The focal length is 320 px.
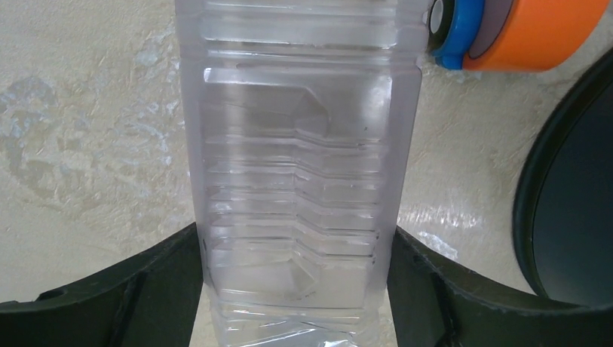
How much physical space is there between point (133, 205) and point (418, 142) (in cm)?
18.0

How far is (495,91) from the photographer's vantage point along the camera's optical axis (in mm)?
173

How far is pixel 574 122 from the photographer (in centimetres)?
16.6

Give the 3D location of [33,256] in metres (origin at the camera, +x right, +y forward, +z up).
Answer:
(-0.188, 0.224, -0.057)

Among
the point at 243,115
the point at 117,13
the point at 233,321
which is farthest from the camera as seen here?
the point at 117,13

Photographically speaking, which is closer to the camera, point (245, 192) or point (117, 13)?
point (245, 192)

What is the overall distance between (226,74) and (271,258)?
0.071 metres

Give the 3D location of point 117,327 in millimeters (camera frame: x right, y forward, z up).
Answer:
(-43, 73, -35)

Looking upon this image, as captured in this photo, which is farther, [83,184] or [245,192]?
[83,184]

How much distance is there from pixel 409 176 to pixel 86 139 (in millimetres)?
193

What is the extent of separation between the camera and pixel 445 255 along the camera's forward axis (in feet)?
0.697

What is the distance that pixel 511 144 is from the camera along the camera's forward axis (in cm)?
18.4

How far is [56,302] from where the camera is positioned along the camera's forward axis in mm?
62

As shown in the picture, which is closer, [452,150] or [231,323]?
[231,323]

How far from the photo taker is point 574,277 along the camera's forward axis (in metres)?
0.203

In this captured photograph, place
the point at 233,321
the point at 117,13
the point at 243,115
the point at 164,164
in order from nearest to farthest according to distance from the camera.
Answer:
the point at 243,115 < the point at 233,321 < the point at 117,13 < the point at 164,164

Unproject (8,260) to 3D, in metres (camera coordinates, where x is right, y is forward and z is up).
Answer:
(-0.207, 0.226, -0.060)

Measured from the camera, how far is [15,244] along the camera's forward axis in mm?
221

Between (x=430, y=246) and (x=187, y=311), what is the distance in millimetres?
157

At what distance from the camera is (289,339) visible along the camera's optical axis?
0.141m

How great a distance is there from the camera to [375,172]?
0.115 m

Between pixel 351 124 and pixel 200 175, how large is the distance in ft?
0.188

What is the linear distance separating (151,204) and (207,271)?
0.097 m
